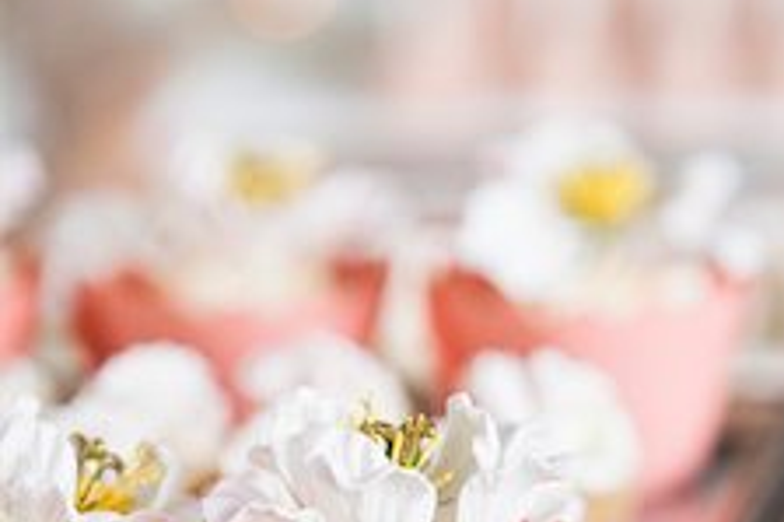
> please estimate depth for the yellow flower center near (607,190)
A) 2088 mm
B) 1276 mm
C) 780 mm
B) 1276 mm
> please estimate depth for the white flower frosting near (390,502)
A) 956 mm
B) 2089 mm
A) 956 mm
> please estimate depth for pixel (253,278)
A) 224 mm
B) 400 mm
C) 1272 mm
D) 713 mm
C) 1272 mm
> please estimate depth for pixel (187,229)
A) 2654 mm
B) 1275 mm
B) 1275 mm
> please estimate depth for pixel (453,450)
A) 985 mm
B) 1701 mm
A) 985 mm
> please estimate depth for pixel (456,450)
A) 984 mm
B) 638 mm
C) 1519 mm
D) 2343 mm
A) 984 mm
